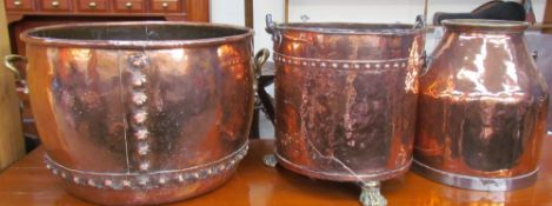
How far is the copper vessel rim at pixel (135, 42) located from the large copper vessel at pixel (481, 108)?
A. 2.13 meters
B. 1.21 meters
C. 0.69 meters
C.

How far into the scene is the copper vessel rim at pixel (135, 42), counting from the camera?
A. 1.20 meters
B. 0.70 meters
A.

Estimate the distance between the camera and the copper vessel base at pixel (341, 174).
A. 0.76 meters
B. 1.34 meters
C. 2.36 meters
B.

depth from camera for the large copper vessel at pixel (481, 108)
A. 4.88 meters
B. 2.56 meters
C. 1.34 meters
C.

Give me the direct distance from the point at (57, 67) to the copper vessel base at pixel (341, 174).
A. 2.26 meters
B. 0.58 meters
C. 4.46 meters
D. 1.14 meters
B.

